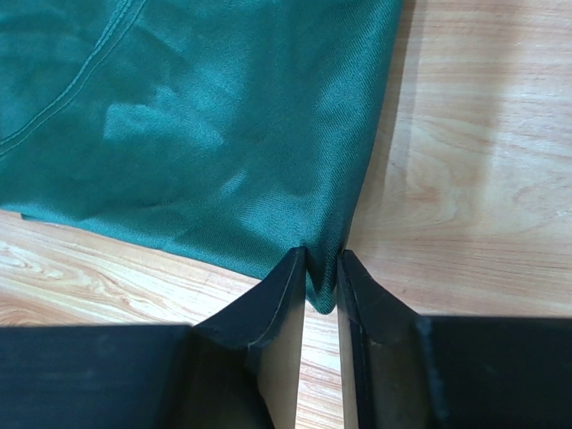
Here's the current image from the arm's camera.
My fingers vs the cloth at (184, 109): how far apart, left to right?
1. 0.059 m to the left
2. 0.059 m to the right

1

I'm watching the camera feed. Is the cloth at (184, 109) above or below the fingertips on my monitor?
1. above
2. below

1

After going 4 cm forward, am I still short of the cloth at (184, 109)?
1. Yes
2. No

1

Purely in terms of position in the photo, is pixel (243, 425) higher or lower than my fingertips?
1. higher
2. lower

2

